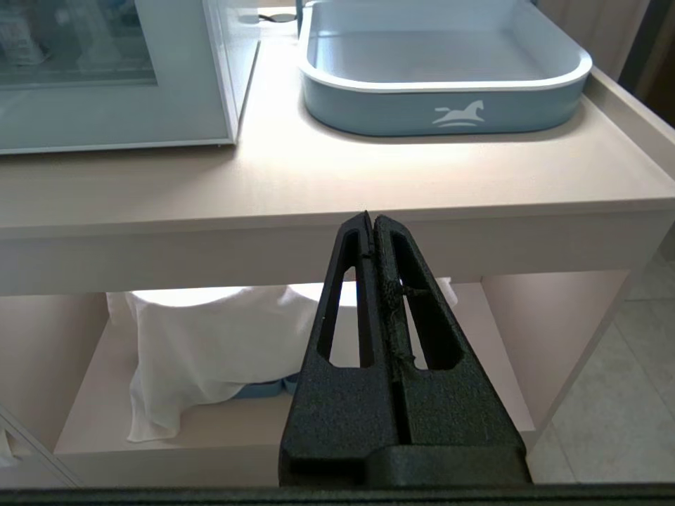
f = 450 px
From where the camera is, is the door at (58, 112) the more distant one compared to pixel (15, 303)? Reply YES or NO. NO
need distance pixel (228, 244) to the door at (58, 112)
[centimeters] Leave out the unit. 21.5
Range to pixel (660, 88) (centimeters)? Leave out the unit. 207.4
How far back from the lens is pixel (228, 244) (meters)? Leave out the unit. 0.431
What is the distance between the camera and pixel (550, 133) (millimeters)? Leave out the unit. 509
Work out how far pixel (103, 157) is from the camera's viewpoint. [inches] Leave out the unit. 19.1
